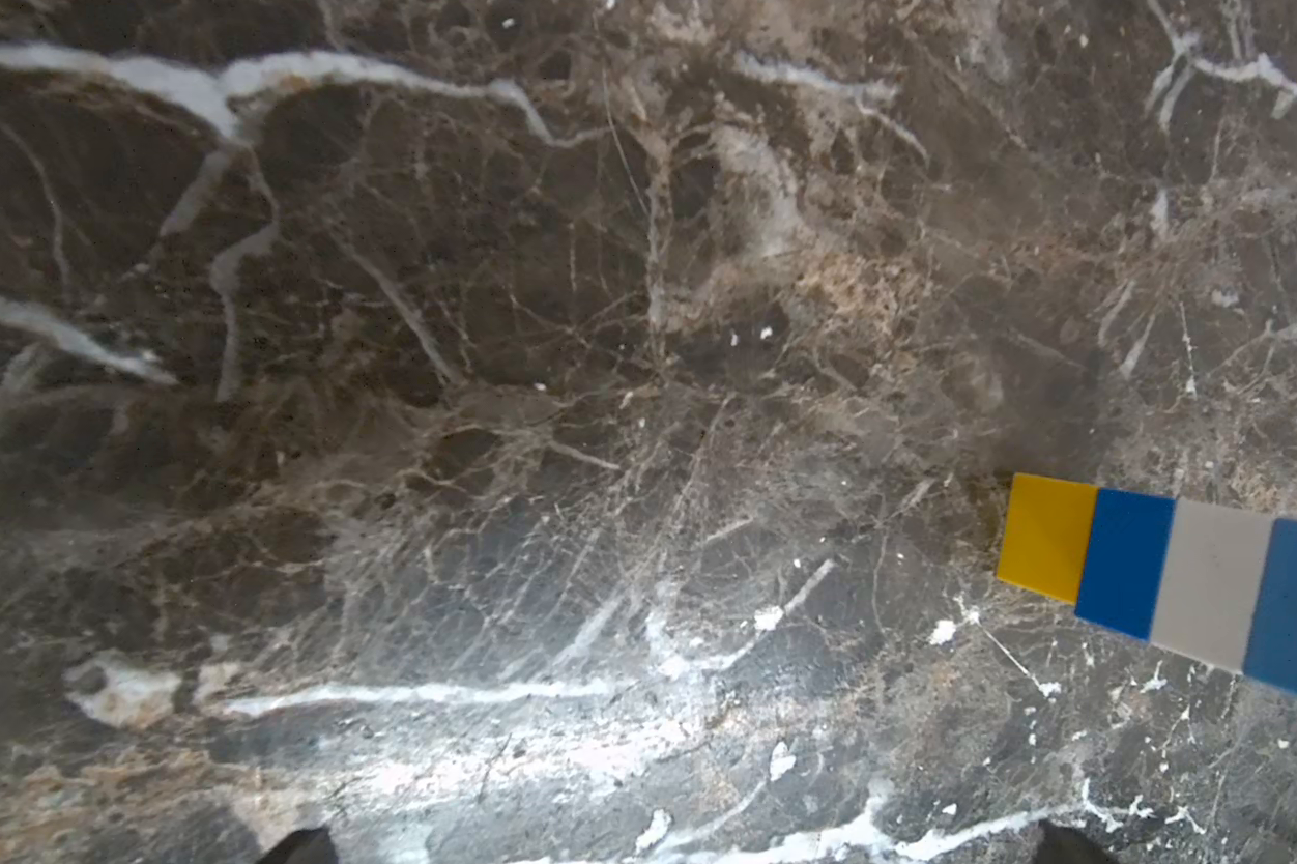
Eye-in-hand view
**How long is the blue block at column 1129, row 520 from one end to the other?**
31 mm

**Report the depth value at the blue block at column 1129, row 520.**
171 mm

